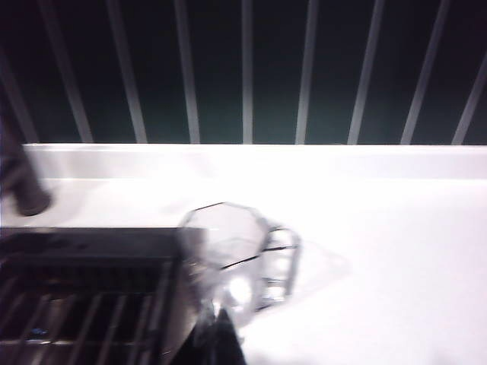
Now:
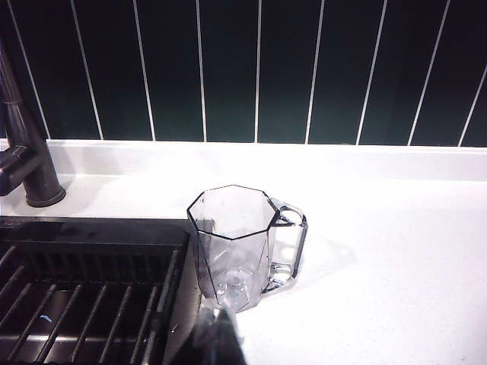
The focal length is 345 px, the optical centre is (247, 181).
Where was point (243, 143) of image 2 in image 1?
[234, 144]
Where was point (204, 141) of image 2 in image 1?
[194, 142]
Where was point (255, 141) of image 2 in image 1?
[246, 142]
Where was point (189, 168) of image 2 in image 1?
[180, 170]
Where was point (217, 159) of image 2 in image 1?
[208, 161]
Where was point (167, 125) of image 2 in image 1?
[155, 128]
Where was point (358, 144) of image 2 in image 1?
[353, 143]
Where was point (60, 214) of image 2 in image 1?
[48, 224]
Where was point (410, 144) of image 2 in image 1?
[405, 143]
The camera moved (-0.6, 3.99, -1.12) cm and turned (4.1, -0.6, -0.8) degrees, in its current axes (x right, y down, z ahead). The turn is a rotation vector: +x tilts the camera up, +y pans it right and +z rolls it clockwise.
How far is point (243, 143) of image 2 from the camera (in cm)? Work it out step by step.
Match in image 1: (234, 144)
Lens distortion: small
Corrected for the turn = (234, 144) rotated by (-4.1, 0.6, 0.8) degrees = (238, 169)
Parallax in y = 169 - 143 = 26 px
Pixels from centre = 169 - 181 = -12 px
Depth = (focal length · move down - pixels from centre · move ahead) / parallax = (345 · 3.99 - (-12) · (-1.12)) / 26 = (1376.55 - 13.44) / 26 = 1363.11 / 26 = 52.4 cm
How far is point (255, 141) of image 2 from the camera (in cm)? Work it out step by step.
Match in image 1: (246, 142)
Lens distortion: small
Corrected for the turn = (246, 142) rotated by (-4.1, 0.6, 0.8) degrees = (250, 167)
Parallax in y = 167 - 141 = 26 px
Pixels from centre = 167 - 181 = -14 px
Depth = (focal length · move down - pixels from centre · move ahead) / parallax = (345 · 3.99 - (-14) · (-1.12)) / 26 = (1376.55 - 15.68) / 26 = 1360.87 / 26 = 52.3 cm
